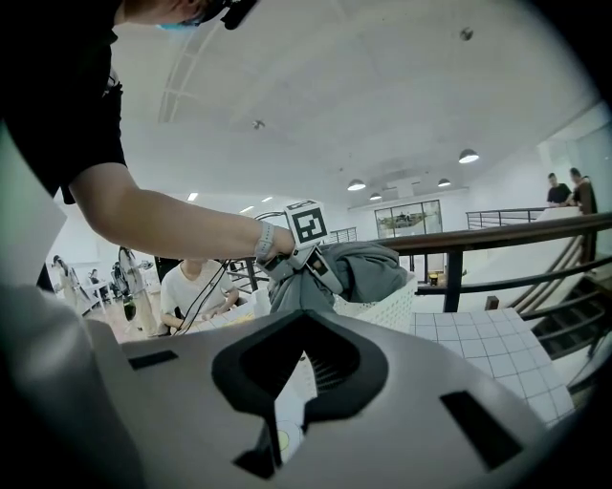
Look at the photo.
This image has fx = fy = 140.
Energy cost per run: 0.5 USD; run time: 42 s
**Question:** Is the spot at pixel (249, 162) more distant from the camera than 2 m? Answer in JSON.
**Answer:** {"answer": true}

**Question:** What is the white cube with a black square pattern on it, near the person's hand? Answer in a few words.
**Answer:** A cube with a fiducial marker

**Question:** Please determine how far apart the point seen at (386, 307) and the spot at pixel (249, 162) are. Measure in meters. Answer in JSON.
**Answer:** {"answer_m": 3.61}

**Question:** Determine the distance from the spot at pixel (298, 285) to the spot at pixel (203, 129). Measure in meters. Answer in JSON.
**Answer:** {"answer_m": 3.37}

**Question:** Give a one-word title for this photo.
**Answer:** Workspace

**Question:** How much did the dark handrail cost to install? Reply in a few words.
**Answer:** Can't tell from the photo.

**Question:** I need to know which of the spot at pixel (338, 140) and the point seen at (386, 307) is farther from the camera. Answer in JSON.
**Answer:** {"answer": "spot at pixel (338, 140)"}

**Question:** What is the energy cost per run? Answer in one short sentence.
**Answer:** The energy cost per run is 0.5 USD.

